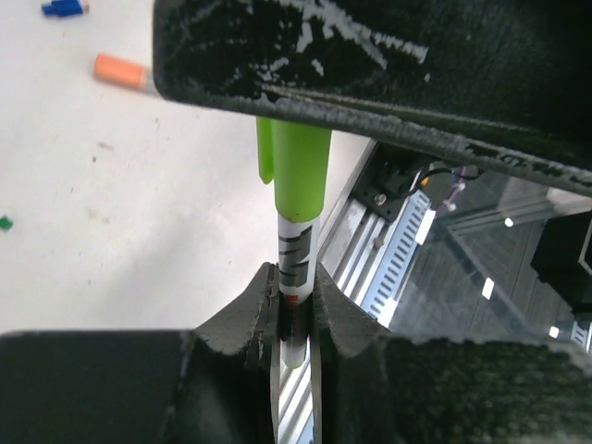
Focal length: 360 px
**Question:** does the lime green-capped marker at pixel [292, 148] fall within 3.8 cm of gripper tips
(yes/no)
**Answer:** No.

